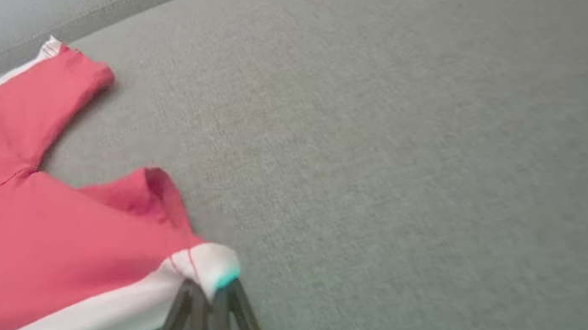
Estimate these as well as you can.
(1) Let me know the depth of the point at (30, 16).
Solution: 598 mm
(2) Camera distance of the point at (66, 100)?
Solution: 294 mm
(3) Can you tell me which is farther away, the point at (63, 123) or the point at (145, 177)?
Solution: the point at (63, 123)
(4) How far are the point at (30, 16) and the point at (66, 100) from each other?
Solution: 412 mm
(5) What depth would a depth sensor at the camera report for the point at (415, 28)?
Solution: 304 mm
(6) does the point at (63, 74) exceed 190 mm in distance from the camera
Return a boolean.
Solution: true
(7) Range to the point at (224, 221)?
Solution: 206 mm
